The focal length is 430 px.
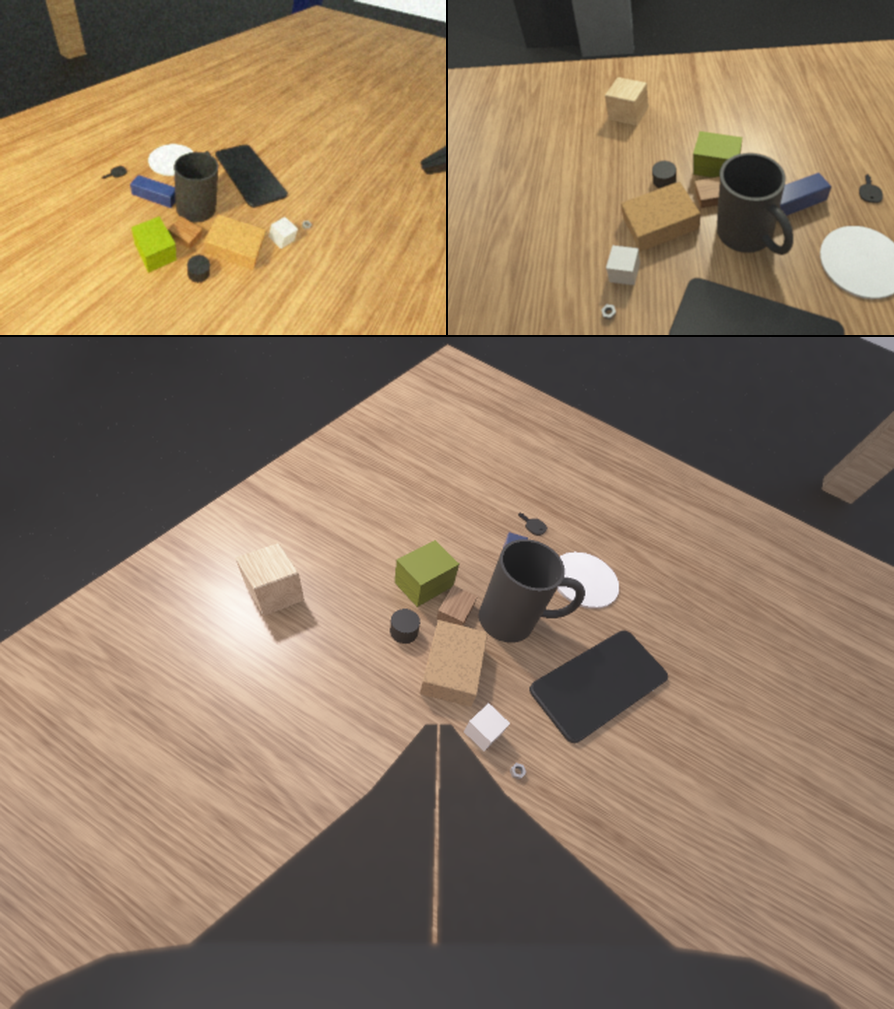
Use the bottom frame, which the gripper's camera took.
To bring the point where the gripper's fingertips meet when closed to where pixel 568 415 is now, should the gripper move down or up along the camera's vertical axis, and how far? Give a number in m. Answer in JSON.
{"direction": "up", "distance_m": 0.471}

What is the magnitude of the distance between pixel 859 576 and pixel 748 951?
1.982 feet

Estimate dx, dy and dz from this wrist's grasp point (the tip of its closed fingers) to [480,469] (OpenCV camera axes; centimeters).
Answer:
(5.4, -32.4, 45.3)

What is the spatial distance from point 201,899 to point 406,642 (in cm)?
28.4

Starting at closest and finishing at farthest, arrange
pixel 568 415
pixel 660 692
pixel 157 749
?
pixel 157 749 < pixel 660 692 < pixel 568 415

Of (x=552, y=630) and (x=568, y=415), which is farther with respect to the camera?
(x=568, y=415)

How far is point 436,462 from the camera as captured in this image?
618 millimetres

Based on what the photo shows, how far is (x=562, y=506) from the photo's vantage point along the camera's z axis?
61.7 cm

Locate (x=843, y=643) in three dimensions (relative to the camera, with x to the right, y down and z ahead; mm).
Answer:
(533, -39, 574)

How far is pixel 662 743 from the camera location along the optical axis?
0.455 m

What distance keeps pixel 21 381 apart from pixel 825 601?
2400 millimetres

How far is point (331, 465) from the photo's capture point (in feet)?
1.899

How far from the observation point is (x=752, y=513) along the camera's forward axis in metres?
0.684

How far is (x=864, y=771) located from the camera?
48.0 centimetres

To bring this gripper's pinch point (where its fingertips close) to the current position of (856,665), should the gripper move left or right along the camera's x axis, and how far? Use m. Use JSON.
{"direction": "right", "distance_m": 0.541}

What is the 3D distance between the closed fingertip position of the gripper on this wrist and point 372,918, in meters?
0.116

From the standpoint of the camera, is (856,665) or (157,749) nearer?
(157,749)

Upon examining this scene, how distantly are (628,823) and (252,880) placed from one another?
334 millimetres

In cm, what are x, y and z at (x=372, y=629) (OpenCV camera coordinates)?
(-8.1, -4.8, 46.4)

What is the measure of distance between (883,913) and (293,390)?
84.89 inches

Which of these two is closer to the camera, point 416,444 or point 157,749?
point 157,749

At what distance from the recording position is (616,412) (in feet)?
6.728

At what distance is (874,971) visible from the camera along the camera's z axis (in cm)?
37.9

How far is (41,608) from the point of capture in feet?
3.627

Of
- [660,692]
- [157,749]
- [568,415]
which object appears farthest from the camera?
[568,415]

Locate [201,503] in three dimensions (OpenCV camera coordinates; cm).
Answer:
(-78.4, -54.3, 136.3)

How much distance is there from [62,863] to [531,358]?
2632mm
